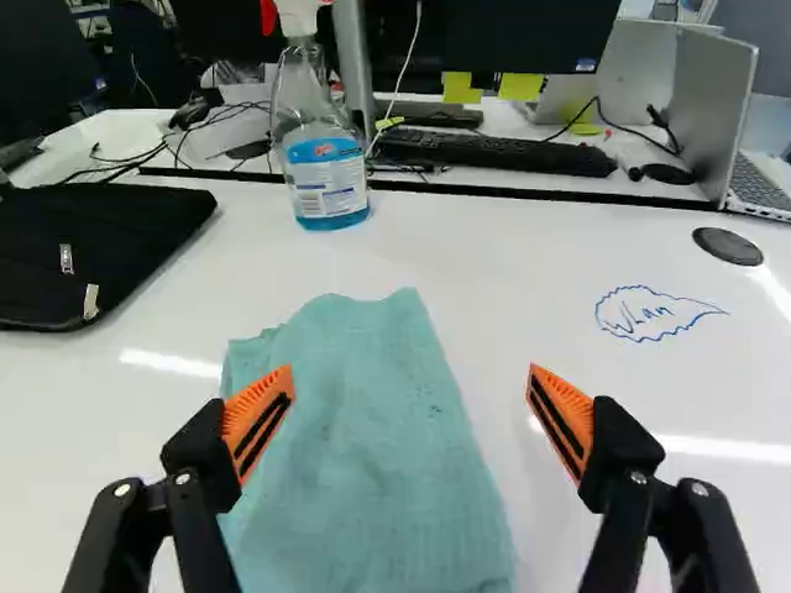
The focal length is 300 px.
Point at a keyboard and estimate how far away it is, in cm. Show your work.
Pixel: (408, 147)
Opposite edges: (377, 143), (617, 167)
Apparent size = sqrt((617 - 377)**2 + (167 - 143)**2) = 241 px
Physical size ~ 43.8 cm
Distance = focal length * physical size / apparent size = 300 * 43.8 / 241 = 54.5 cm
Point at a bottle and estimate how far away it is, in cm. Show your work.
Pixel: (319, 151)
Opposite edges: (272, 132), (339, 110)
Apparent size = sqrt((339 - 272)**2 + (132 - 110)**2) = 71 px
Physical size ~ 8.4 cm
Distance = focal length * physical size / apparent size = 300 * 8.4 / 71 = 35.5 cm
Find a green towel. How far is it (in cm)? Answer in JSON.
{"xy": [372, 497], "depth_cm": 18.7}
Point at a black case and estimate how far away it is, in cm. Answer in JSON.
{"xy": [80, 243], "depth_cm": 32.5}
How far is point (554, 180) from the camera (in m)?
0.528
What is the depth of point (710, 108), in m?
0.451
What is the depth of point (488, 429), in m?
0.229
